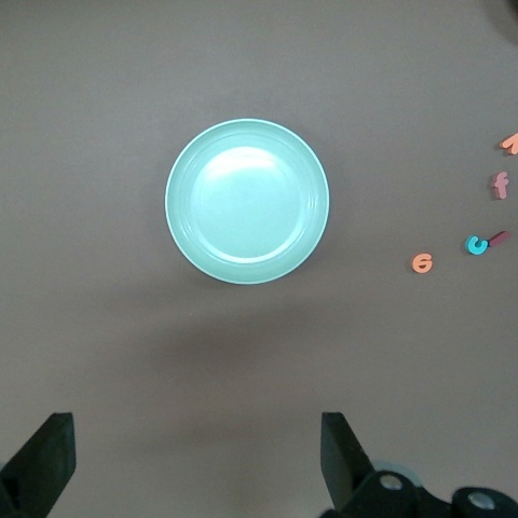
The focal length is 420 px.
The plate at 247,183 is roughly 19.6 cm across.
